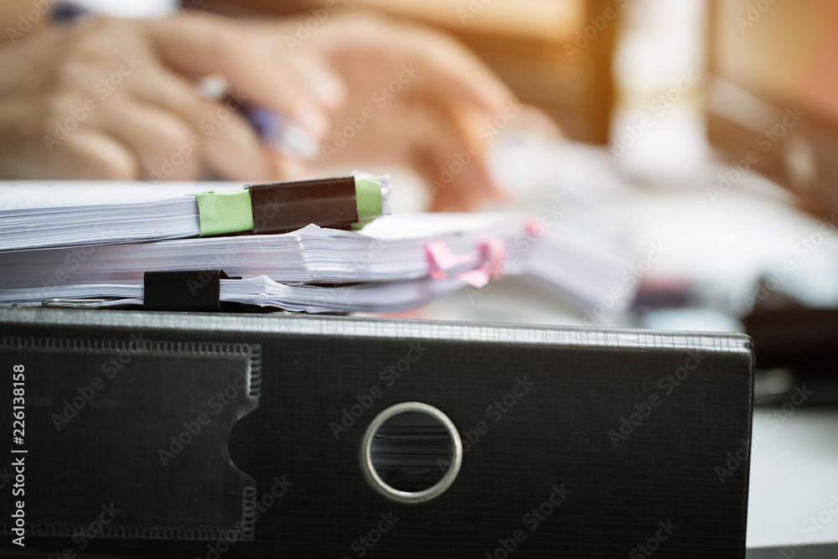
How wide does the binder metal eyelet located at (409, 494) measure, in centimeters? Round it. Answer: 3 centimeters.
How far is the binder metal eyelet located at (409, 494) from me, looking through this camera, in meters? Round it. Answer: 0.23 meters.
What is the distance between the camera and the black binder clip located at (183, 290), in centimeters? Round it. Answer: 25 centimeters.
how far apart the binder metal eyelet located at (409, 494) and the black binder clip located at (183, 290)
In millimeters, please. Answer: 92 millimeters.
